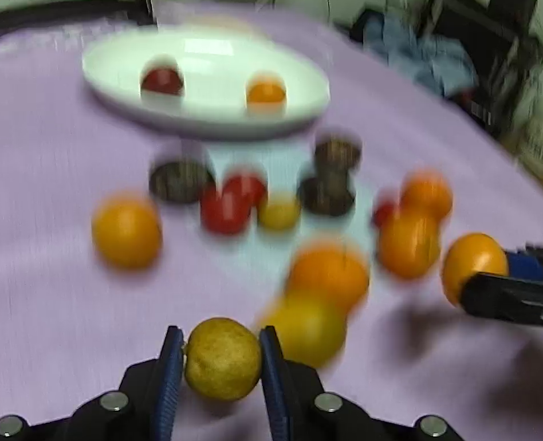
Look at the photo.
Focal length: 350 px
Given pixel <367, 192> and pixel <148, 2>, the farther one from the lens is pixel <148, 2>.
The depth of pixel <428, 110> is 19.1 in.
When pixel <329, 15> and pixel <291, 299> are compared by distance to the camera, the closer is pixel <291, 299>.
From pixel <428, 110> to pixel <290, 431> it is 20.8 in.
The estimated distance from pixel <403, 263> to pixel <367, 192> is 3.7 in.
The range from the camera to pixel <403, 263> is 7.9 in.
